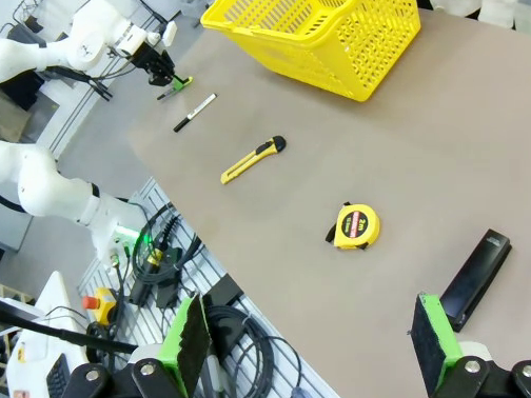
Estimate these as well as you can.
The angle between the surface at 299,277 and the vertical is 90 deg.
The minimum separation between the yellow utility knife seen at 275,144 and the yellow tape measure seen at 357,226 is 19 cm.
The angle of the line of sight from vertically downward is 45 deg.
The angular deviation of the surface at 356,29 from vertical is 4 deg.
